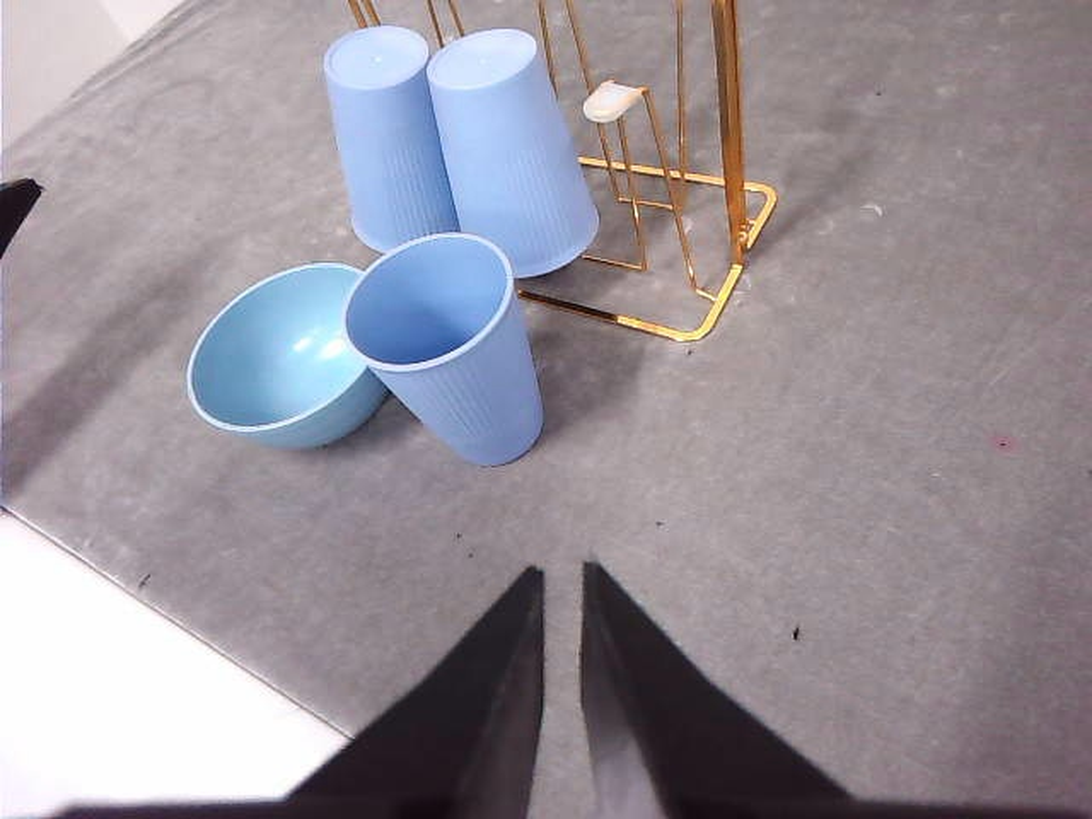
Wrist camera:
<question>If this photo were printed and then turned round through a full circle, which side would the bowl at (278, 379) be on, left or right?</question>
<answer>left</answer>
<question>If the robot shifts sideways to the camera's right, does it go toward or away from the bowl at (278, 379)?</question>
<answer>away from</answer>
